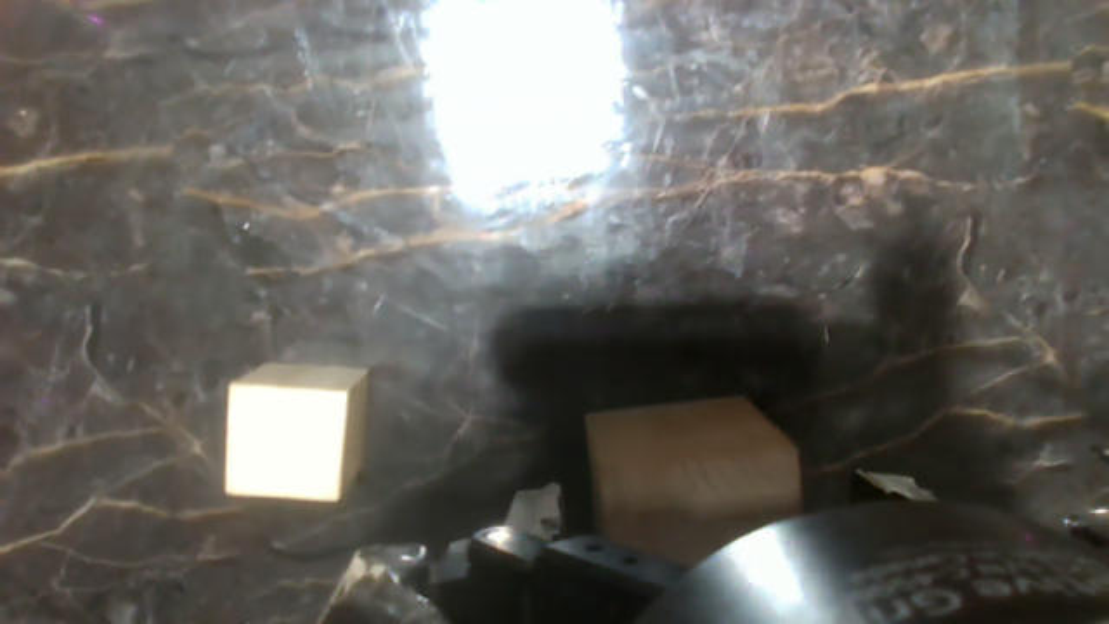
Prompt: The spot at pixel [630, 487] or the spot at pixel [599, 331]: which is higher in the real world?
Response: the spot at pixel [630, 487]

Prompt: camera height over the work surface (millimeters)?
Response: approx. 230 mm

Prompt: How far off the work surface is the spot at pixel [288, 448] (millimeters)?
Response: approx. 31 mm

